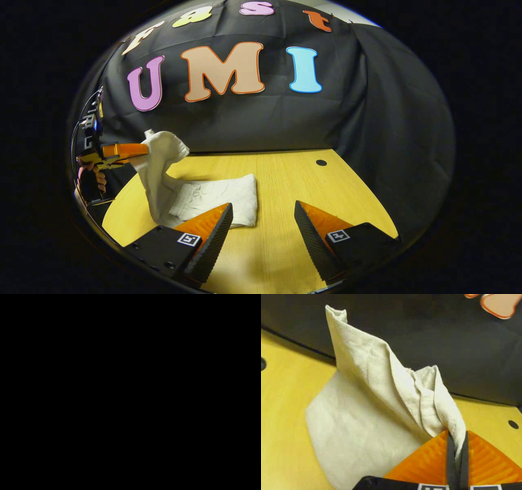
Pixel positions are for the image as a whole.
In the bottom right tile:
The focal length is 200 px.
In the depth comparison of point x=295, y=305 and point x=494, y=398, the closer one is point x=295, y=305.
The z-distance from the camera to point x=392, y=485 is 8.4 centimeters.
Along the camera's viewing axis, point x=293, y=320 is 39.5 centimeters out.
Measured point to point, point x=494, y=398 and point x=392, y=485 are 68.3 centimeters apart.
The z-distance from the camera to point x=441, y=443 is 12.9 centimeters.
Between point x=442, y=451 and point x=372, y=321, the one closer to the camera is point x=442, y=451.
